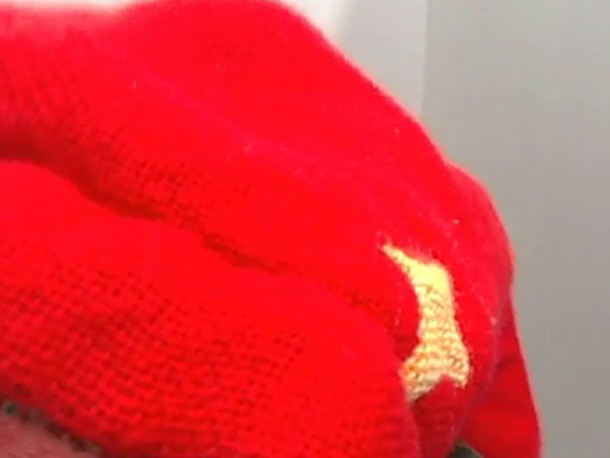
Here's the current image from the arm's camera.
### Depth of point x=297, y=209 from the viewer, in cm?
~7.8 centimetres

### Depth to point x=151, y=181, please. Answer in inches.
~2.9 inches

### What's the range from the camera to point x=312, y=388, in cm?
~6.1 centimetres

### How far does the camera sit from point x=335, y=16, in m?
~0.772 metres

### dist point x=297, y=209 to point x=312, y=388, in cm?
~2.3 centimetres

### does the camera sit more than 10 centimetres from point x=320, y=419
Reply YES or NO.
NO

